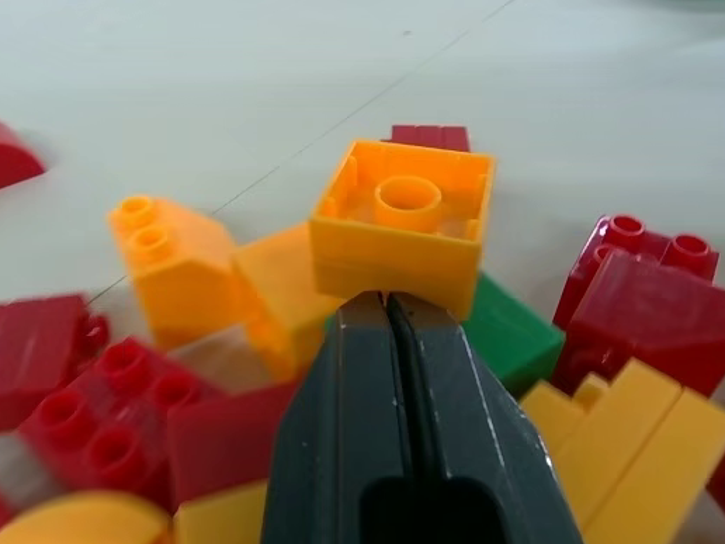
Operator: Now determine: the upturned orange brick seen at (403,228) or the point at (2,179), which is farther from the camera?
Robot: The point at (2,179).
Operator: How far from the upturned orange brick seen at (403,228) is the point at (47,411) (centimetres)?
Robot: Approximately 7.8cm.
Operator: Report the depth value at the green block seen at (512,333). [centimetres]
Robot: Approximately 11.1cm.
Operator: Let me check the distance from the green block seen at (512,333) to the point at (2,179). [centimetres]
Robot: Approximately 19.5cm.
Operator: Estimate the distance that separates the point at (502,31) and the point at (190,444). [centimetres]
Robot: Approximately 29.2cm.
